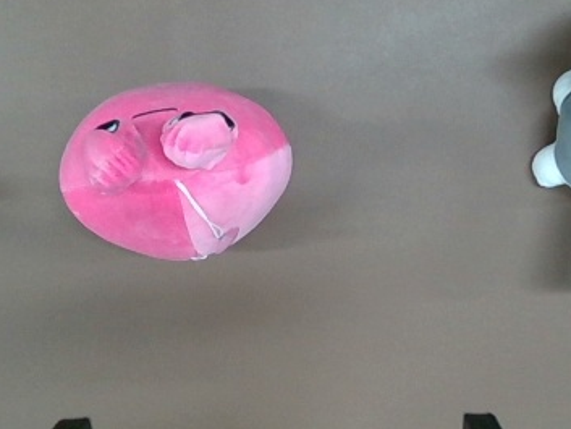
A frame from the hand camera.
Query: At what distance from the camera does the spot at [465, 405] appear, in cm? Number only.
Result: 64.1
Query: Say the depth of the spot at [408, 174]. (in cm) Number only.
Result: 60.1
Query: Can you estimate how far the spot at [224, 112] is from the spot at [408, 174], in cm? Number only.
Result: 22.9
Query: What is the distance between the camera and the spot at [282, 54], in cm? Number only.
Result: 58.8
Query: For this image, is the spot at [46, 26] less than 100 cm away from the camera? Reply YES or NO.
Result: YES.
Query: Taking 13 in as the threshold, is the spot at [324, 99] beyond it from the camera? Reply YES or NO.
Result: YES.
